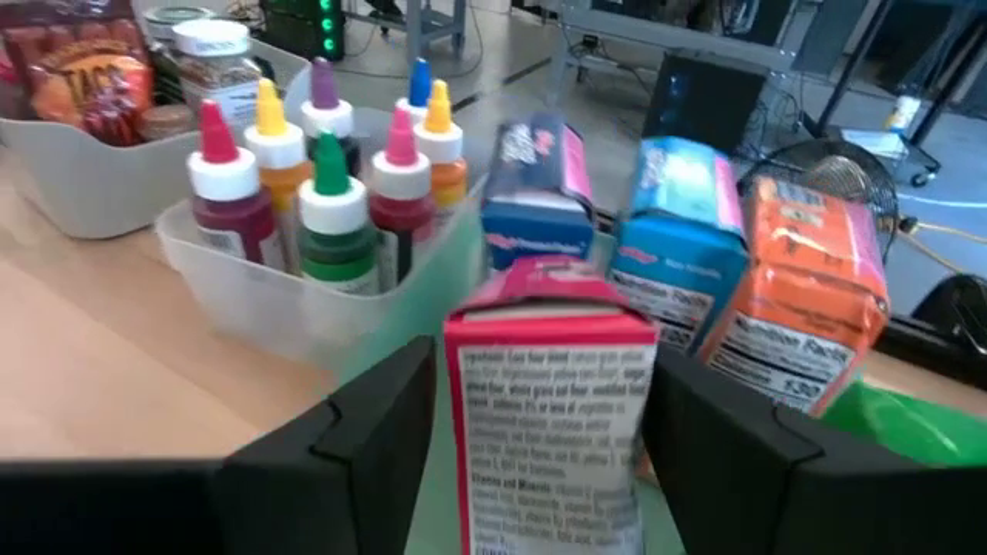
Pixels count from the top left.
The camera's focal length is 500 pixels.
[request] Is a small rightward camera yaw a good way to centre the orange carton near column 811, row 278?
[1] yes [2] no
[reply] [1] yes
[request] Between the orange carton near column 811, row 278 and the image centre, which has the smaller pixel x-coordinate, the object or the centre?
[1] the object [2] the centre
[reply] [2] the centre
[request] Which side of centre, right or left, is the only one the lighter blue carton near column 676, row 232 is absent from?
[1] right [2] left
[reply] [2] left
